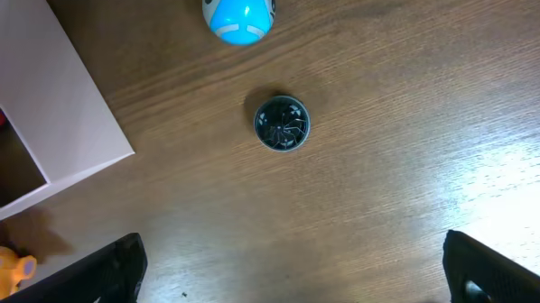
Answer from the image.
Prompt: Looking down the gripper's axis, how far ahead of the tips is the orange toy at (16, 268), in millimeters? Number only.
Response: 189

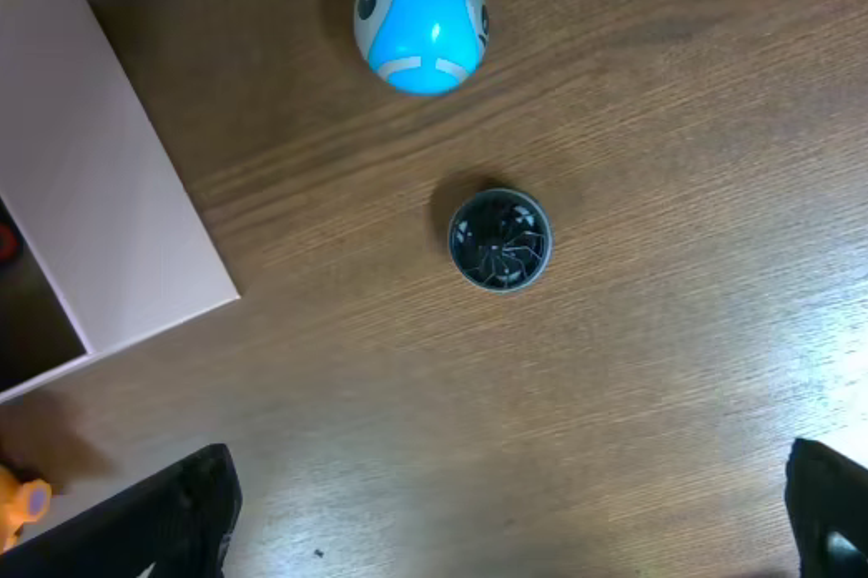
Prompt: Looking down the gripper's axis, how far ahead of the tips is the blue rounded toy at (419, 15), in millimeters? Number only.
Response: 172

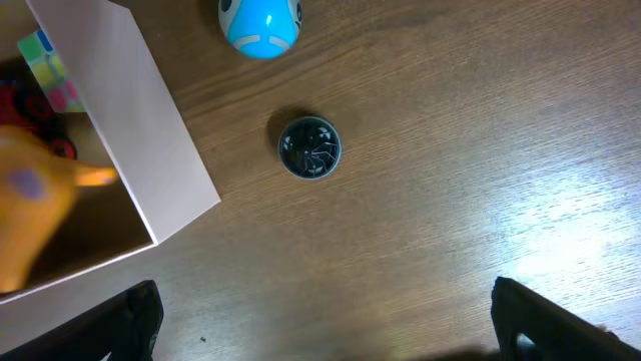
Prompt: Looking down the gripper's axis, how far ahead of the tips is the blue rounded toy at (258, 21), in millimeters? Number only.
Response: 170

